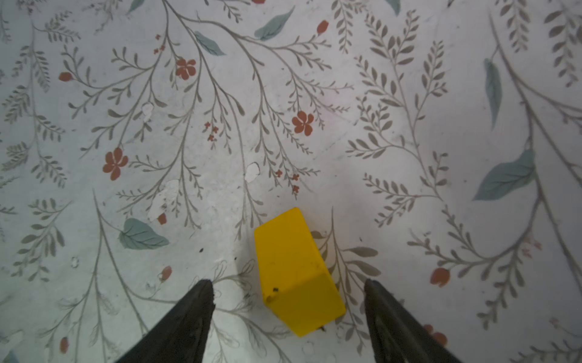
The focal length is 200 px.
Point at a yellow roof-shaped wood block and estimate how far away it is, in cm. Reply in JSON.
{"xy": [302, 296], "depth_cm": 8.8}
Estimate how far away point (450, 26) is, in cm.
12.6
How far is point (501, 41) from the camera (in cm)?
12.2
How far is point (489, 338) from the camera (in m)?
0.10
